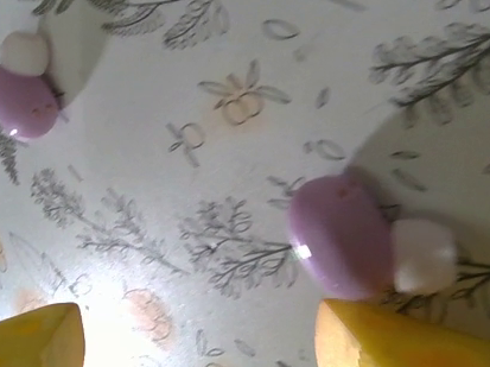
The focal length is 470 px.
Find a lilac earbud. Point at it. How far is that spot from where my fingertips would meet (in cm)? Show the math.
Where the fingertips would meet: pixel (200, 323), depth ~ 9.3 cm
Lilac earbud: pixel (20, 99), depth ~ 11.7 cm
Forward = object depth - fingertip depth = 11.7 - 9.3 = 2.4 cm
Right of the fingertips ~ -4.5 cm
Down from the fingertips ~ -4.8 cm
Straight-line distance = sqrt(forward**2 + right**2 + down**2) = sqrt(2.4**2 + (-4.5)**2 + (-4.8)**2) = 7.0 cm
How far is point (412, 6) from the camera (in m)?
0.07
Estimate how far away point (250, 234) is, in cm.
10.0
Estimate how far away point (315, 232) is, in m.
0.08
